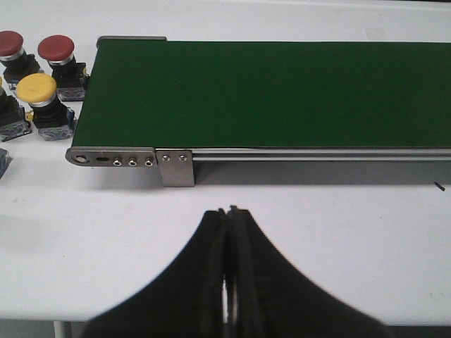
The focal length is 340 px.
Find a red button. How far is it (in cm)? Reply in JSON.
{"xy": [55, 47], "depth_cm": 37.9}
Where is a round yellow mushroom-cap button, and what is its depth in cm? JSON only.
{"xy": [36, 88], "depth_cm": 34.6}
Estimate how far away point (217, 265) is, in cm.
8.5
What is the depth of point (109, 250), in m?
0.336
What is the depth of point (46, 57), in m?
0.373
